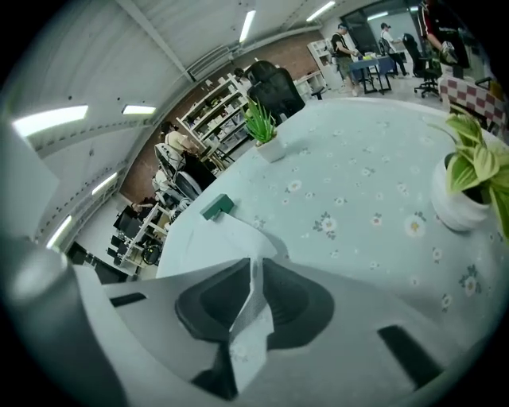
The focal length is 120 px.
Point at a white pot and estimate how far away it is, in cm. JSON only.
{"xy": [273, 150], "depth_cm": 23.0}
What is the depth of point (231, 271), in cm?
8.3
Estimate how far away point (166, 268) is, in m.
0.258
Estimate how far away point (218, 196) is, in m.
0.237
